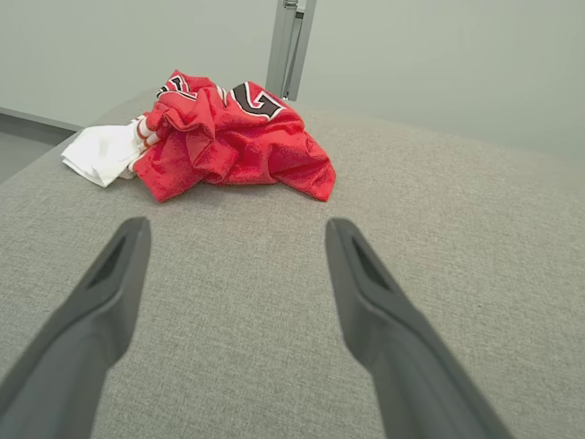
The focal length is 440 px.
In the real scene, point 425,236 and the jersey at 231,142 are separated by 16.0 cm, point to point.
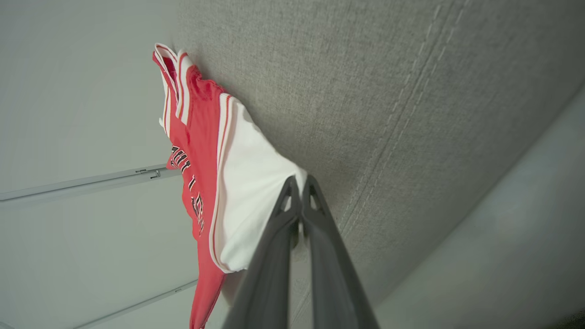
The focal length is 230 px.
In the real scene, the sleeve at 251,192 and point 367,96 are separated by 9.1 cm, point to point.
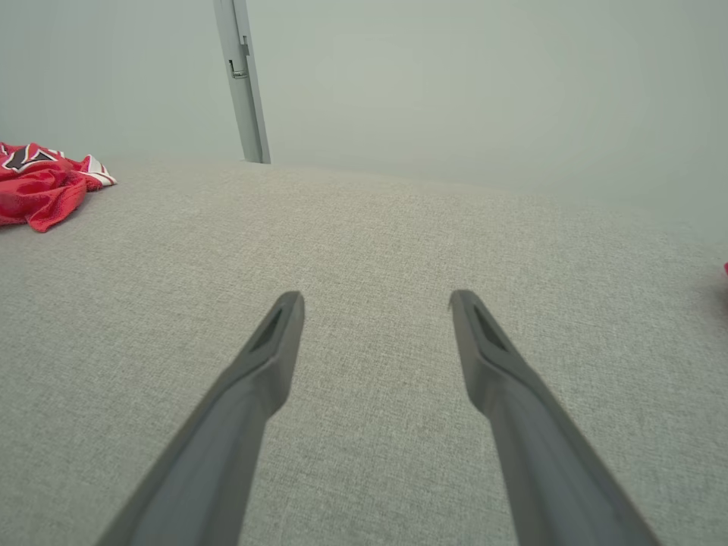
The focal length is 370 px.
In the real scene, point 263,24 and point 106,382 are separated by 68.1 cm, point to point.
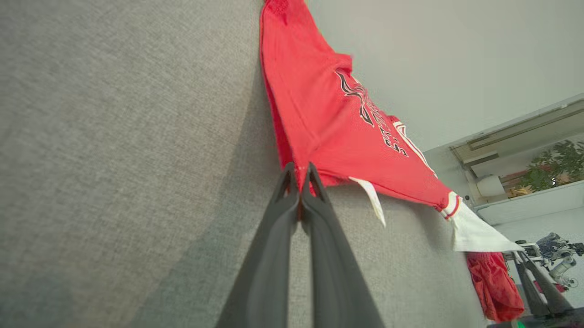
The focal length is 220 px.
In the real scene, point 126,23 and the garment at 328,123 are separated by 16.4 cm, point to point.
